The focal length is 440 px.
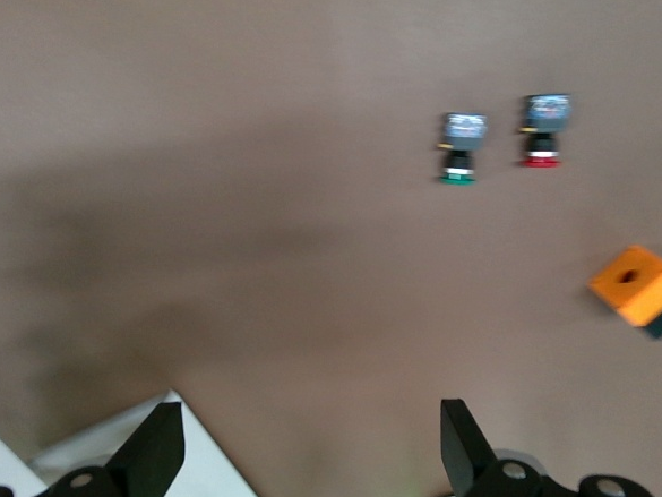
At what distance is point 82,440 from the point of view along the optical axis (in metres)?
0.662

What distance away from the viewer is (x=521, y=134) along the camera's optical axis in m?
0.496

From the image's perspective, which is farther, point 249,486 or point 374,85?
point 249,486

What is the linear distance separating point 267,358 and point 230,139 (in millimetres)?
302

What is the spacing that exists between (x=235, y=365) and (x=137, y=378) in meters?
0.149

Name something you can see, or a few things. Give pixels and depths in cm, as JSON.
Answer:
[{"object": "orange block", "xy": [642, 288], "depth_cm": 47.8}]

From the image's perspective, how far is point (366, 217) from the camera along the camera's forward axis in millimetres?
541

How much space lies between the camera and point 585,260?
1.788 feet

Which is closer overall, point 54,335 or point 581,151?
point 581,151

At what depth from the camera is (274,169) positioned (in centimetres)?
52.6

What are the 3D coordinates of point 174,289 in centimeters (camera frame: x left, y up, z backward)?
(20.8, -5.4, -58.9)

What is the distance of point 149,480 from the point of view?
0.415 feet

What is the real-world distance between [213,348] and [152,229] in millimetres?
184

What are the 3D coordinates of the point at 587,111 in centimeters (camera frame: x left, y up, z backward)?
(-29.0, 15.5, -48.3)

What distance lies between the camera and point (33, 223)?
0.565m

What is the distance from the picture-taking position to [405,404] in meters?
0.637

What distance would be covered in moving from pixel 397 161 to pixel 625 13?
0.280 metres

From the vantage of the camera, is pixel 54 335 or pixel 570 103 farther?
pixel 54 335
